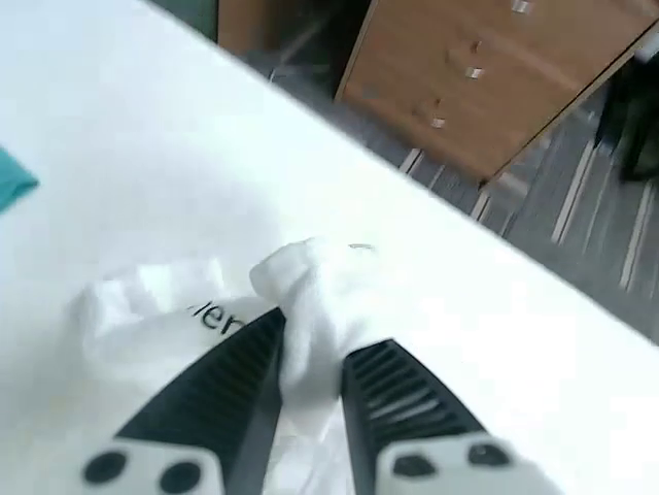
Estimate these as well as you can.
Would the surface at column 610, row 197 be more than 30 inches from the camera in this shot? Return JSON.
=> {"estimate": true}
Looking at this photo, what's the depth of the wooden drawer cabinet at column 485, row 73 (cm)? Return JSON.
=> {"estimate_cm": 108.1}
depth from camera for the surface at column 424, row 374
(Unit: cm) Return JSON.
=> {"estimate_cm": 10.1}
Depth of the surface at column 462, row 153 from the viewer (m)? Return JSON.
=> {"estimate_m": 1.290}
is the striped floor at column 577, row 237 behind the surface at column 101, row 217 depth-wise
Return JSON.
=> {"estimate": true}
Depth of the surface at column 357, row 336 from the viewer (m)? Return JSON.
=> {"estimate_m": 0.121}
